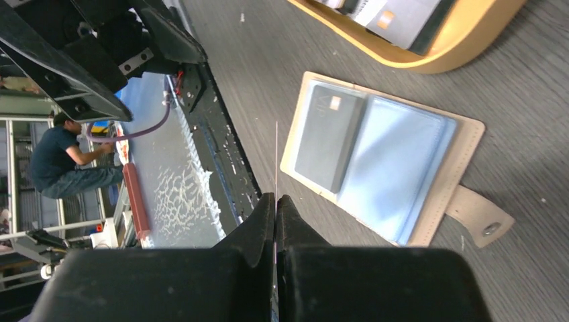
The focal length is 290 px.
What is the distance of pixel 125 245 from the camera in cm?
85.4

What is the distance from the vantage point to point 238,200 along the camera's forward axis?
0.394 m

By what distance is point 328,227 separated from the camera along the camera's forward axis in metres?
0.274

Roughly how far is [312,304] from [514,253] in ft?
0.627

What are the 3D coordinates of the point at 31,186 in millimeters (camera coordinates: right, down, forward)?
(-2854, 246, 3279)

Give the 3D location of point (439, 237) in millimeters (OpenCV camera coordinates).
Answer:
(108, 50, 197)

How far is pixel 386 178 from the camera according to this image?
21.5 centimetres

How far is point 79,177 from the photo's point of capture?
266.1cm

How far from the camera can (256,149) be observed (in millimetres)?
355

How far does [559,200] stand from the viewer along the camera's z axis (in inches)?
5.87

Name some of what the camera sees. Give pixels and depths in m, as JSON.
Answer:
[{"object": "open card holder", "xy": [382, 161], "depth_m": 0.216}, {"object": "dark card", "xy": [329, 134], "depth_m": 0.253}]

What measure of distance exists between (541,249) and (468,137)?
0.071m

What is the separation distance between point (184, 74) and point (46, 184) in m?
2.752

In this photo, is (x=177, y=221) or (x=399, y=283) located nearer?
(x=399, y=283)

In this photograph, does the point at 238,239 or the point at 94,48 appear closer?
the point at 238,239

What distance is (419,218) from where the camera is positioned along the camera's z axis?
0.198 meters

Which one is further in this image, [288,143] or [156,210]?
[156,210]

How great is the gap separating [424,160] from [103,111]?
0.795 feet
